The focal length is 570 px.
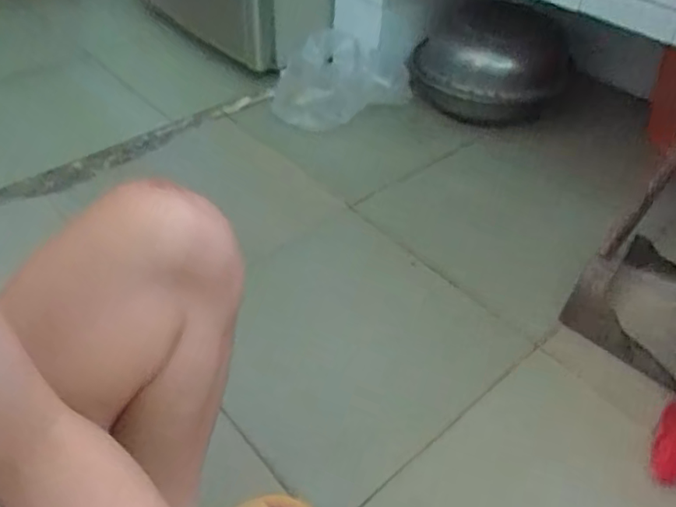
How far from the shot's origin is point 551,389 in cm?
78.8

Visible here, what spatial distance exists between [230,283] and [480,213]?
0.695 metres

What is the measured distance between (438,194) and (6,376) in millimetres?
868

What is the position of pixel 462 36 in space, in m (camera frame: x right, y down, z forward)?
(0.270, -0.471, 1.243)

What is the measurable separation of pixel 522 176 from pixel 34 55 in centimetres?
113.7

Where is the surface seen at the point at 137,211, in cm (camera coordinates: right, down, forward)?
(-12.9, -2.7, 36.8)

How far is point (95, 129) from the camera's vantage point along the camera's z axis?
1313mm

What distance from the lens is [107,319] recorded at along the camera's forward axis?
13.84 inches

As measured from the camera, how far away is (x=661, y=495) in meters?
0.686

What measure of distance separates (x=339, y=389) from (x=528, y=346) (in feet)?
0.931

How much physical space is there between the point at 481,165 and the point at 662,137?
526 mm

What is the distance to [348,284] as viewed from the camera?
3.107 ft

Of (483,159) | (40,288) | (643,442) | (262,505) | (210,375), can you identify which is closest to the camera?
(40,288)

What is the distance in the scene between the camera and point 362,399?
0.836 metres

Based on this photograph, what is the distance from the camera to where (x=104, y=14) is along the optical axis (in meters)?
1.716

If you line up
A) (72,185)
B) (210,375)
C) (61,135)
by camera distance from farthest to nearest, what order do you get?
(61,135)
(72,185)
(210,375)

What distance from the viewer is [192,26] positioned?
4.327 ft

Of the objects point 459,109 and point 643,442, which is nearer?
point 643,442

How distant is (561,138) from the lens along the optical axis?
1.141 meters

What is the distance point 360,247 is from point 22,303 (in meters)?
0.690

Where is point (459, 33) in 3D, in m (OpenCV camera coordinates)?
(0.261, -0.474, 1.233)

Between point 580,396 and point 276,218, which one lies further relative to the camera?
point 276,218
